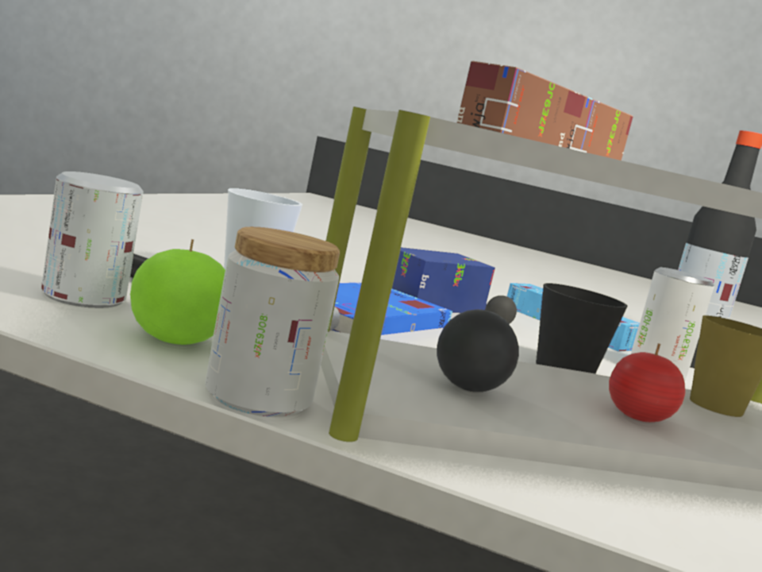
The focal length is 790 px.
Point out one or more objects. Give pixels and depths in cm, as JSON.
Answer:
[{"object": "ball", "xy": [478, 350], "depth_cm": 61.2}, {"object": "can", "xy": [91, 240], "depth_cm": 68.6}]

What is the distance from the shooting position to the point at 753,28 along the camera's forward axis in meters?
2.950

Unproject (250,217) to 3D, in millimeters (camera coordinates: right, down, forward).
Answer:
(-141, -74, 858)

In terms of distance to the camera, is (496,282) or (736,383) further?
(496,282)

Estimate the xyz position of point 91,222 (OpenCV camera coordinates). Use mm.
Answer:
(-248, -55, 682)

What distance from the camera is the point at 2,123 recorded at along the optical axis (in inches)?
133.07

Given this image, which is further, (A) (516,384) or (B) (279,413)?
(A) (516,384)

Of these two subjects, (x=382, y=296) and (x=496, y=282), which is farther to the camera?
(x=496, y=282)

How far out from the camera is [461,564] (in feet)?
5.585

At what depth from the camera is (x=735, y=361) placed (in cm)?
73.2

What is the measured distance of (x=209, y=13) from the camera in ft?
10.477

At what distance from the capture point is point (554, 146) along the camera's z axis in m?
0.524

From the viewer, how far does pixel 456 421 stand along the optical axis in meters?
0.568

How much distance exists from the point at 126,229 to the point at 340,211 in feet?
0.623

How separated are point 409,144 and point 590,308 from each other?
14.78 inches

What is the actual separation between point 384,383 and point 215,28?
9.481ft

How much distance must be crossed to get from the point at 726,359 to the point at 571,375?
14.1cm

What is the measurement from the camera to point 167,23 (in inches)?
126.84
